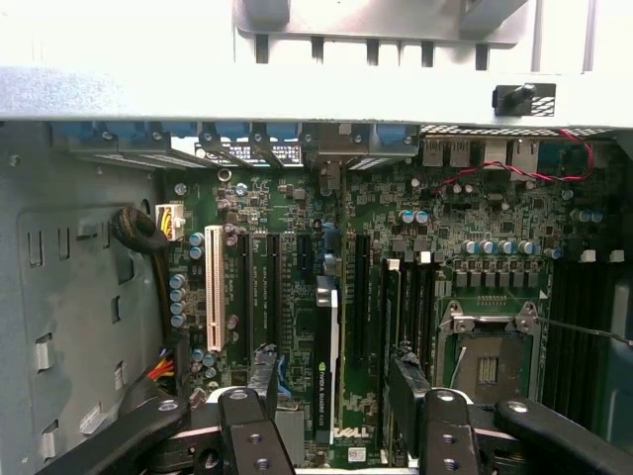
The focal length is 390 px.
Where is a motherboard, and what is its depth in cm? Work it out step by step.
Location: (411, 256)
Edges: (172, 317), (550, 295)
Size in pixels = √((550 - 172)² + (317 - 295)²) = 379 px
Actual size ≈ 27.2 cm
Distance = focal length × actual size / size in pixels = 390 × 27.2 / 379 = 28.0 cm
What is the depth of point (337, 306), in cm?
21.3
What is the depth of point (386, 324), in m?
0.276
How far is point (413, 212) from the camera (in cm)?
26.8
